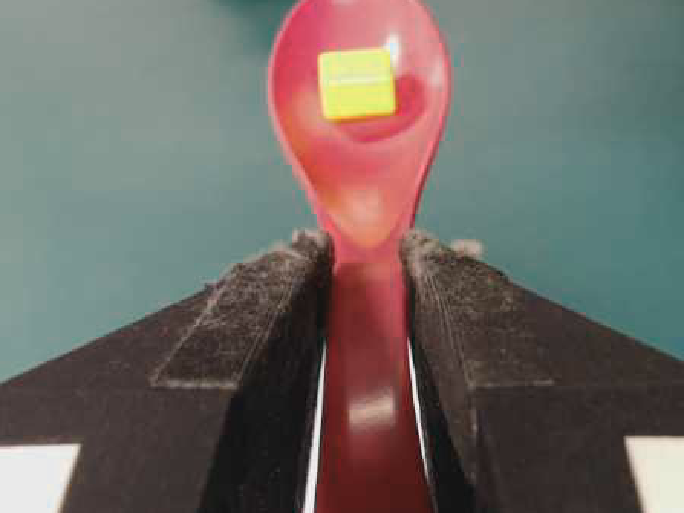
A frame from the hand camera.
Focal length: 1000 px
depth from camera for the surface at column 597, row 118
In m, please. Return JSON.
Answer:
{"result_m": 0.524}
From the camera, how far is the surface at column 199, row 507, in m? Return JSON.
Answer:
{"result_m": 0.076}
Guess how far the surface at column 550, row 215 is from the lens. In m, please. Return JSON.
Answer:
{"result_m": 0.487}
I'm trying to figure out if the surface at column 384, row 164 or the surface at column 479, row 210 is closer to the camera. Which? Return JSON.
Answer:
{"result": "surface at column 384, row 164"}
